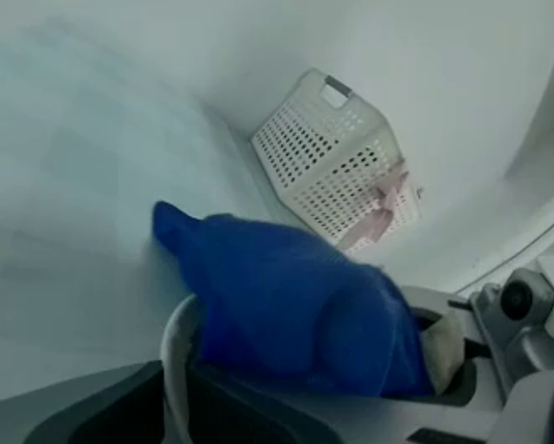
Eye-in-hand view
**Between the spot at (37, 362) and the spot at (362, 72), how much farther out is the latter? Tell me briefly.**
Close to 50.7 centimeters.

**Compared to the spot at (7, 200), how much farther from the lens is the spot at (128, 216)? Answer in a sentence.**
I'd say 6.9 centimeters.

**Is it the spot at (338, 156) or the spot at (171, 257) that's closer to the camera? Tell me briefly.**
The spot at (171, 257).

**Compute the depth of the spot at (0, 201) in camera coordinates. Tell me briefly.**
7.1 centimeters, roughly.

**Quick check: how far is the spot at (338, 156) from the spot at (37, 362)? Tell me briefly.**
Estimated: 44.4 centimeters.

